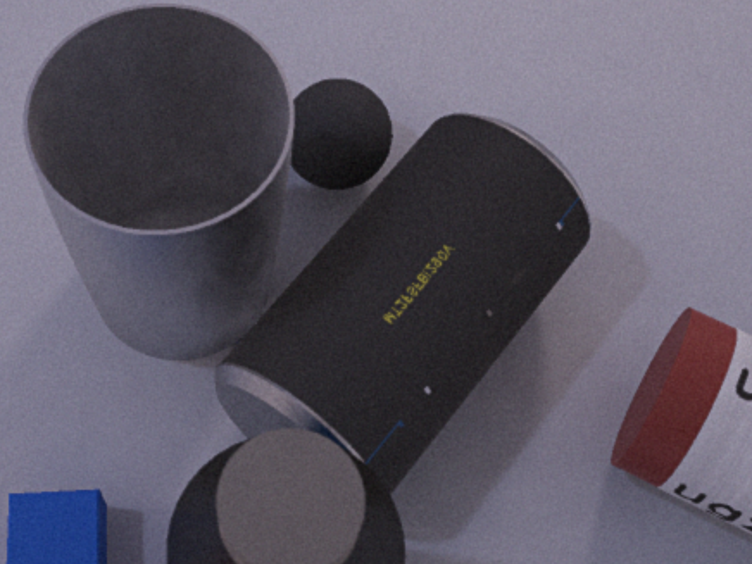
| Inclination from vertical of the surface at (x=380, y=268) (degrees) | 75 |
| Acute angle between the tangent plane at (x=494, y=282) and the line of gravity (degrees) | 52 |
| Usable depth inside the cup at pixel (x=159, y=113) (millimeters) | 106 |
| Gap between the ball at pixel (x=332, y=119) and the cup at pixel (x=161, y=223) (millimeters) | 19 |
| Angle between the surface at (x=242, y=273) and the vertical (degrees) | 3 |
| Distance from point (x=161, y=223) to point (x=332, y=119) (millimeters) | 73 |
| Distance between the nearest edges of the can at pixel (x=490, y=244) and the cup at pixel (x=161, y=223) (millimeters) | 7 |
